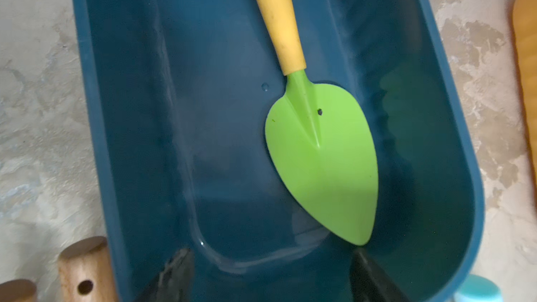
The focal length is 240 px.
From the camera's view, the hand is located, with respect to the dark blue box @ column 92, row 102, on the right.
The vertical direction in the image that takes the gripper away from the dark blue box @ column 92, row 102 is down.
